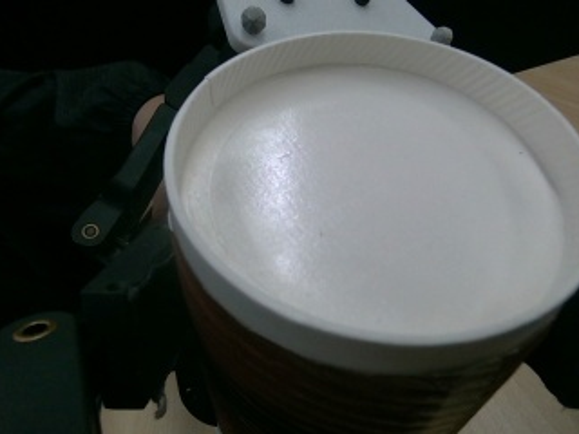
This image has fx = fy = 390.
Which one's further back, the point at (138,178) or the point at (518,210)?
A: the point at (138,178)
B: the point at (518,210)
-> A: the point at (138,178)
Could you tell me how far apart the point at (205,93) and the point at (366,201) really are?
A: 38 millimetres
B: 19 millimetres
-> A: 38 millimetres
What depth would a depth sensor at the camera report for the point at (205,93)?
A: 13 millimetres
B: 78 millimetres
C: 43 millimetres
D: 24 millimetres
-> B: 78 millimetres
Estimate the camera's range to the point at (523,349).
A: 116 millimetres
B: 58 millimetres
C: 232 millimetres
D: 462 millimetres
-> B: 58 millimetres
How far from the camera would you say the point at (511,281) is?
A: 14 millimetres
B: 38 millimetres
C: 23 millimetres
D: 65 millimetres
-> D: 65 millimetres
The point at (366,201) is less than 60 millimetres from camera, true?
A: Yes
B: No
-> B: No
